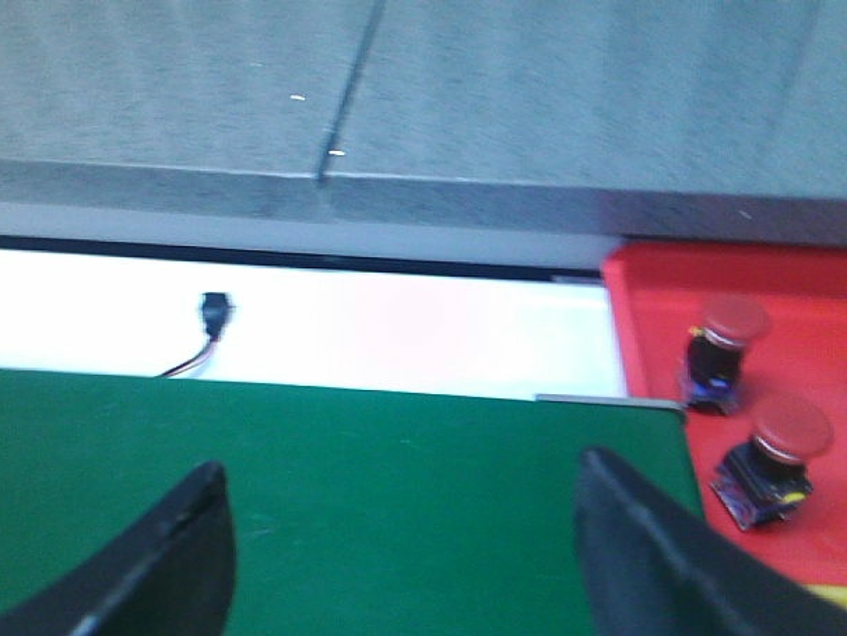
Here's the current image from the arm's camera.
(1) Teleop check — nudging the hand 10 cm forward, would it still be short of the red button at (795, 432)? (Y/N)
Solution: Y
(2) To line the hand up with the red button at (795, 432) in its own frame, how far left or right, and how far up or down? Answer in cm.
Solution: right: 19 cm, then down: 10 cm
